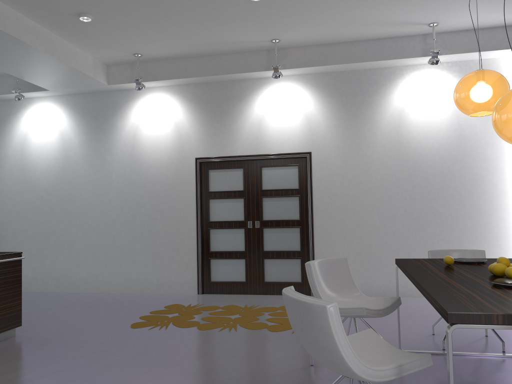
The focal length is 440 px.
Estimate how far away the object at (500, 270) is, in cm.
266.5
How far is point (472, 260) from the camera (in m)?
3.414
